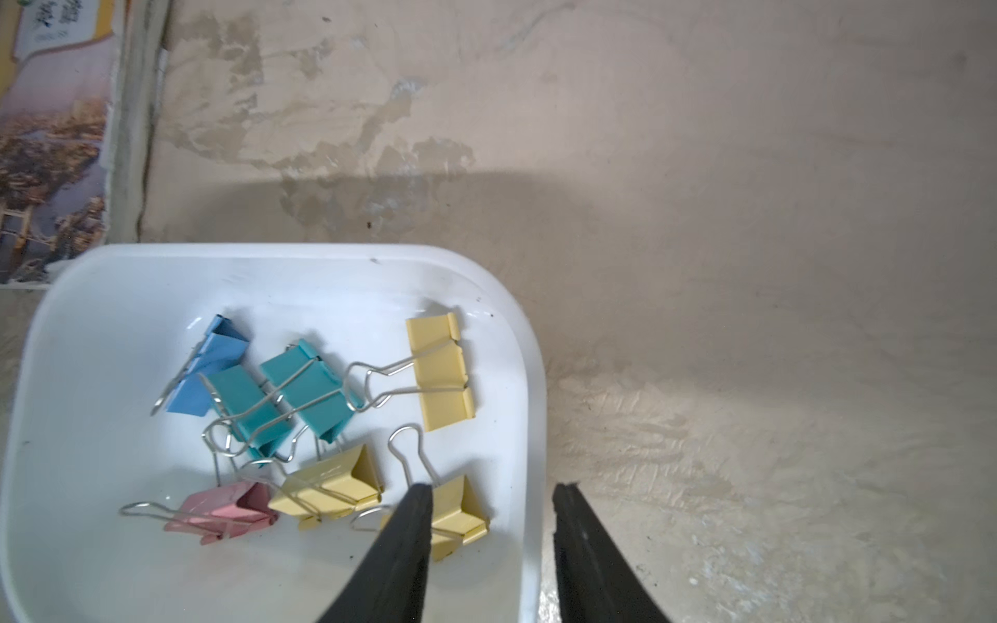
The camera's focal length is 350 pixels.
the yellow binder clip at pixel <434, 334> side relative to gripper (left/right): left
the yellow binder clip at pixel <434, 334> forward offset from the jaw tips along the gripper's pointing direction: 93 mm
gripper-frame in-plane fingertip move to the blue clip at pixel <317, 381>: left by 98 mm, down by 32 mm
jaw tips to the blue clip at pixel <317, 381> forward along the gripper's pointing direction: 92 mm
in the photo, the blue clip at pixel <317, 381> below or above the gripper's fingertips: above
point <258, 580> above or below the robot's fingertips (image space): below
